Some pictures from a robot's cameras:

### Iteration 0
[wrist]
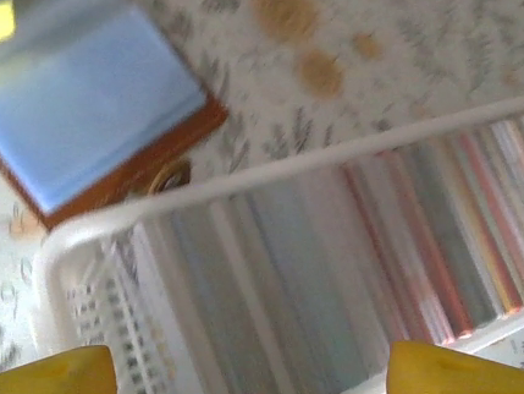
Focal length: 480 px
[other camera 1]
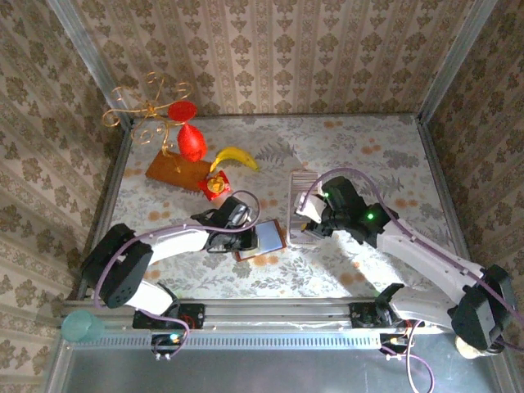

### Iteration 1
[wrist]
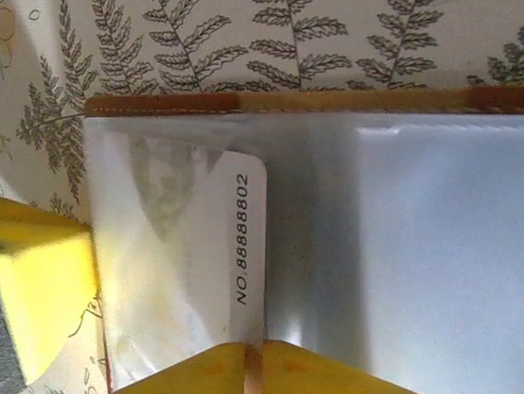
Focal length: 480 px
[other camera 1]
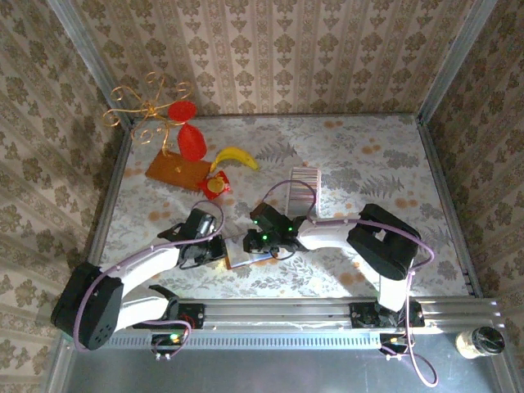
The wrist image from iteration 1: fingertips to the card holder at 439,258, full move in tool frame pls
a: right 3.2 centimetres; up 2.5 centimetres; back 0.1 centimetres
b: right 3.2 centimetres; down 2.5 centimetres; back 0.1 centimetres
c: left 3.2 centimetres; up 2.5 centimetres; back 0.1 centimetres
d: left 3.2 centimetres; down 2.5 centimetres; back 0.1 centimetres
a
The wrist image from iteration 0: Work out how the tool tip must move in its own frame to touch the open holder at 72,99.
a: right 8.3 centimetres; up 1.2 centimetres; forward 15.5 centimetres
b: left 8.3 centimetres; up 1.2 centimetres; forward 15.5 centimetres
b
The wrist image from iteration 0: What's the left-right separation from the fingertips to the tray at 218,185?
Left 1.2 centimetres
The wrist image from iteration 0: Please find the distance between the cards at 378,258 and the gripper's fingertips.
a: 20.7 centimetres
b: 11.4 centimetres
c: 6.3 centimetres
b
